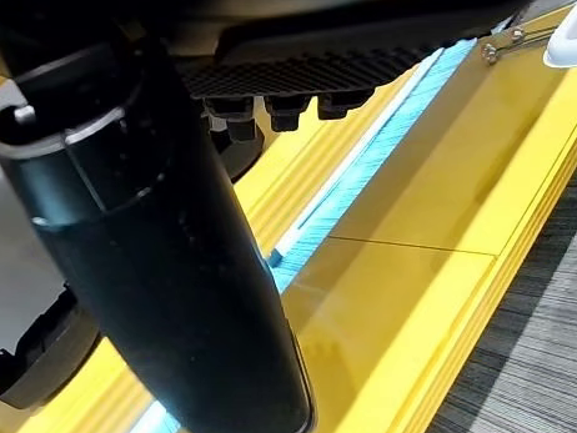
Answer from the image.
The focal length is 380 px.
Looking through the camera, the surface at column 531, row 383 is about 23.3 inches away.
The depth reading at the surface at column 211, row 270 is 2.5 inches.
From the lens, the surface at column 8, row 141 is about 2.0 inches away.
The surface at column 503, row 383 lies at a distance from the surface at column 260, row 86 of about 27.3 inches.
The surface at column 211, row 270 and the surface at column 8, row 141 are 1.4 inches apart.
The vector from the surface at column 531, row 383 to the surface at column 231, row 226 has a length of 27.0 inches.
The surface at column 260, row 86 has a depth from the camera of 3.1 inches.
